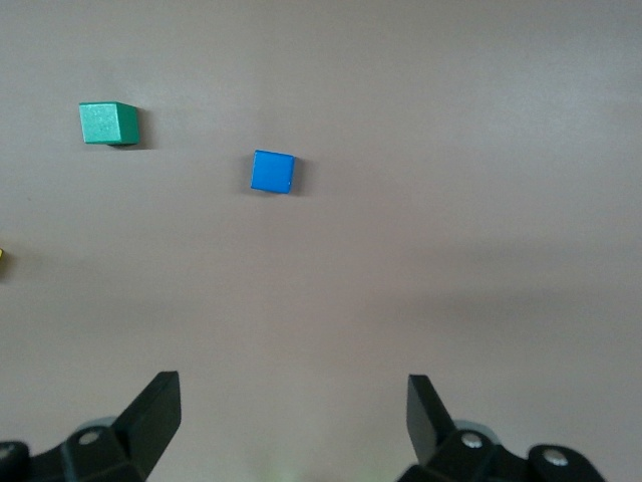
### From the camera's view, does putting your hand on the left side of the block near (110, 123) and pushing move the block near (110, 123) toward the blue cube near (273, 171)?
Yes

### As a diptych made by cutting this image in two, which panel shows the block near (110, 123), left or right?
Left

